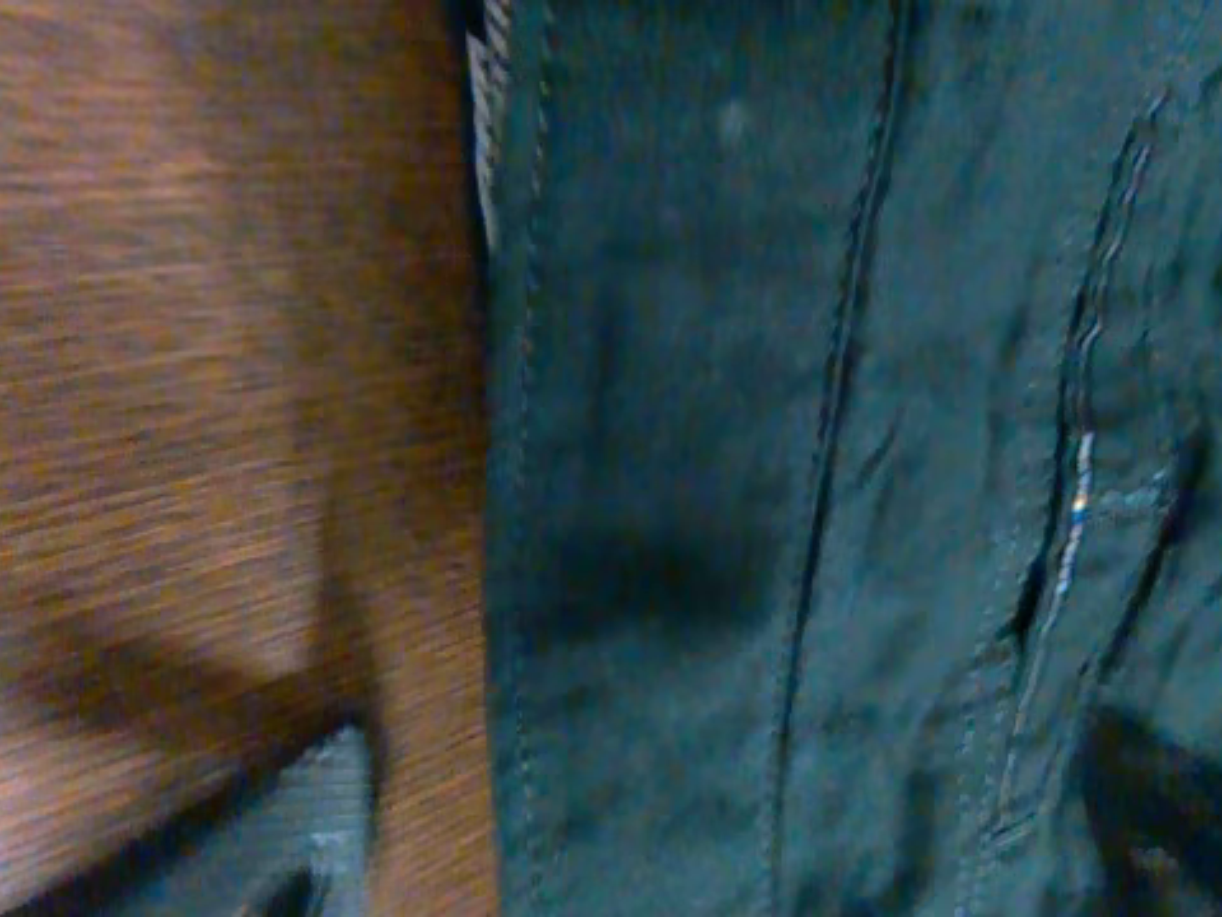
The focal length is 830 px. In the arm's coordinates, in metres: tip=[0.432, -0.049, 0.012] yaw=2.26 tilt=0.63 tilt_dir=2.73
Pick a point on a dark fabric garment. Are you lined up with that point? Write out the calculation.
Dark fabric garment: at (1045, 475)
Where the gripper would land, going straight down: (626, 670)
Offset right in the picture: about 0.093 m
Offset up in the picture: about 0.018 m
Picture right, in the arm's axes = (cos(yaw), sin(yaw)) = (cos(2.26), sin(2.26)) = (-0.636, 0.772)
Picture up, in the arm's axes = (-sin(yaw), cos(yaw)) = (-0.772, -0.636)
Move = offset right * picture right + offset up * picture up = 0.093 * (-0.636, 0.772) + 0.018 * (-0.772, -0.636) = (-0.073, 0.060) m
Target = tip + move = (0.432, -0.049) + (-0.073, 0.060) = (0.359, 0.011) m
Length of the move = sqrt((-0.073)^2 + 0.060^2) = 0.094 m
Lined up (within 0.02 m)? 0.094 >= 0.02, so no
